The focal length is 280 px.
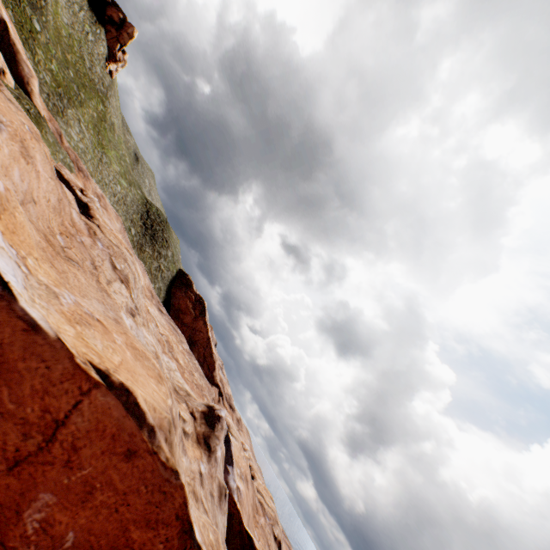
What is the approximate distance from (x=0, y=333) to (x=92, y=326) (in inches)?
151

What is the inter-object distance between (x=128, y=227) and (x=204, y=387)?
28.2 metres

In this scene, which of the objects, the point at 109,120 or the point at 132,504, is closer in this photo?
the point at 132,504

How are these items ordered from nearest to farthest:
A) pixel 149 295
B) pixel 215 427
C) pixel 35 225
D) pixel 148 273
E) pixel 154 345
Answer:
1. pixel 35 225
2. pixel 154 345
3. pixel 215 427
4. pixel 149 295
5. pixel 148 273

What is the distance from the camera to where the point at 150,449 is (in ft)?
31.1

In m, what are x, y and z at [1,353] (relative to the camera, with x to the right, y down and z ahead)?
(-7.56, 2.17, 7.60)

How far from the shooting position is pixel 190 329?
53.1 meters

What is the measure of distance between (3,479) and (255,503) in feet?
118

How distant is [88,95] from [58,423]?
181 ft

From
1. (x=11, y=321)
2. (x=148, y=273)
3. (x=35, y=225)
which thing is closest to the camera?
(x=11, y=321)

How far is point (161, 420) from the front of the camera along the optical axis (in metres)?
10.3

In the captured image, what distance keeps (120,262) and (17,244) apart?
1113cm

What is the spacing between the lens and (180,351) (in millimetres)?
36031

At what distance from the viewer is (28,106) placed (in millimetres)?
26234

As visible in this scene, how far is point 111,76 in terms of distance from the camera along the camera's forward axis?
58.2 meters

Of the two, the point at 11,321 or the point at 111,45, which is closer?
the point at 11,321

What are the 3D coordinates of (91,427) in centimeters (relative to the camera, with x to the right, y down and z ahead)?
(-566, 471, 848)

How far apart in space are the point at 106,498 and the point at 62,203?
16.2 metres

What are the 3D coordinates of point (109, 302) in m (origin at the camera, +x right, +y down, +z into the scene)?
(-9.89, 1.67, 16.44)

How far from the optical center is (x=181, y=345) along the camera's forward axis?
37812mm

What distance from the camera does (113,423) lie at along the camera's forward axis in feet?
28.9

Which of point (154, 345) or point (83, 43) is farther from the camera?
point (83, 43)

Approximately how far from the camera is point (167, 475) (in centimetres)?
966
